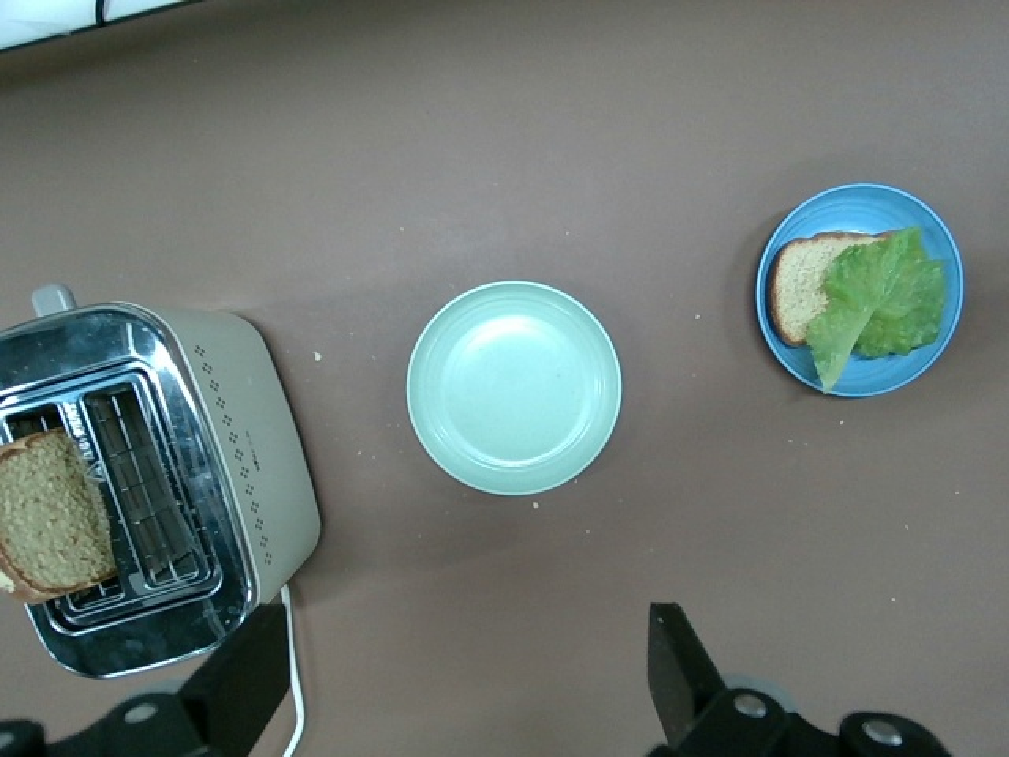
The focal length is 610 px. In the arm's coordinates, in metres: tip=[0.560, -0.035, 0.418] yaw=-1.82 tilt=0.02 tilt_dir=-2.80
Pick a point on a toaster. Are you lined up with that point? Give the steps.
Toaster: at (169, 402)
Where the gripper would land: (495, 406)
Offset right in the picture ≈ -0.213 m
Offset up in the picture ≈ 0.031 m
Picture right, in the arm's axes = (cos(yaw), sin(yaw)) = (cos(-1.82), sin(-1.82)) = (-0.247, -0.969)
Picture up, in the arm's axes = (-sin(yaw), cos(yaw)) = (0.969, -0.247)
Move = offset right × picture right + offset up × picture up = -0.213 × (-0.247, -0.969) + 0.031 × (0.969, -0.247) = (0.083, 0.199) m
New position = tip + move = (0.560, -0.035) + (0.083, 0.199) = (0.643, 0.164) m
Length of the move = √(0.083² + 0.199²) = 0.216 m
Lined up (within 0.02 m)? 0.216 ≥ 0.02, so no
